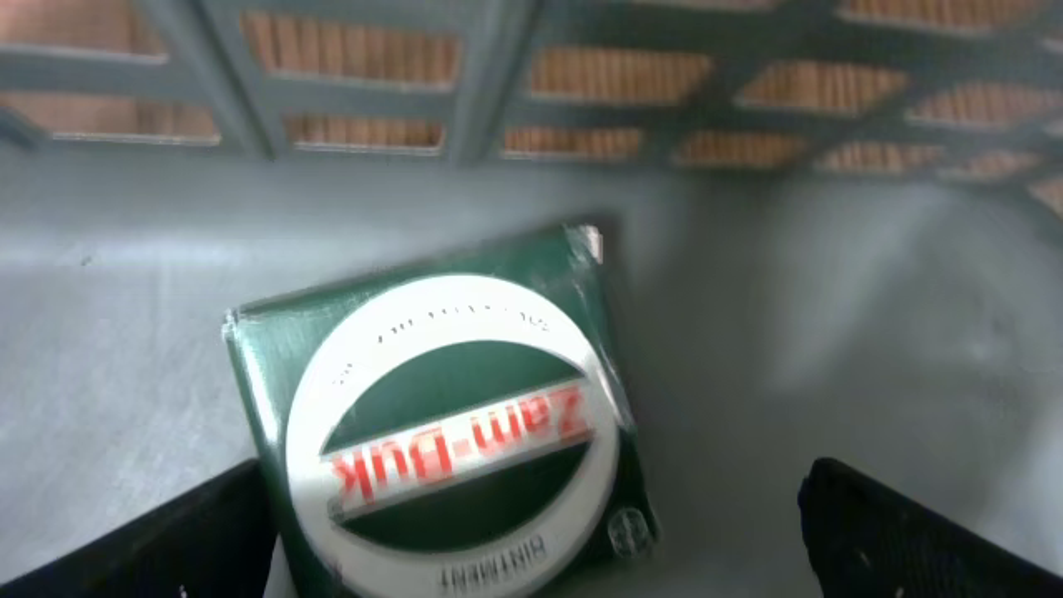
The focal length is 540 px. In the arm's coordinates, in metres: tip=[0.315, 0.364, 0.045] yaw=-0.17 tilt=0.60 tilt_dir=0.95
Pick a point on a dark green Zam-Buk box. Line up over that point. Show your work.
Dark green Zam-Buk box: at (434, 391)
Where the gripper would land: (529, 491)
Offset right in the image ≈ -0.017 m
Offset up in the image ≈ 0.017 m
Image right, in the arm's axes = (cos(yaw), sin(yaw)) = (cos(-0.17), sin(-0.17)) = (0.986, -0.169)
Image up, in the arm's axes = (-sin(yaw), cos(yaw)) = (0.169, 0.986)
Move = offset right · image right + offset up · image up = -0.017 · (0.986, -0.169) + 0.017 · (0.169, 0.986) = (-0.014, 0.020) m
Goal = tip + move = (0.315, 0.364) + (-0.014, 0.020) = (0.301, 0.384) m
Distance to move = √((-0.014)² + 0.020²) = 0.024 m
Already lined up (within 0.02 m)? 0.024 ≥ 0.02, so no
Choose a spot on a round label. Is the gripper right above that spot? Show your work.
Round label: at (440, 313)
Where the gripper would land: (529, 491)
Offset right in the image ≈ -0.016 m
Offset up in the image ≈ 0.031 m
Image right, in the arm's axes = (cos(yaw), sin(yaw)) = (cos(-0.17), sin(-0.17)) = (0.986, -0.169)
Image up, in the arm's axes = (-sin(yaw), cos(yaw)) = (0.169, 0.986)
Move = offset right · image right + offset up · image up = -0.016 · (0.986, -0.169) + 0.031 · (0.169, 0.986) = (-0.011, 0.033) m
Goal = tip + move = (0.315, 0.364) + (-0.011, 0.033) = (0.304, 0.397) m
Distance to move = √((-0.011)² + 0.033²) = 0.035 m
Lined up (within 0.02 m)? 0.035 ≥ 0.02, so no
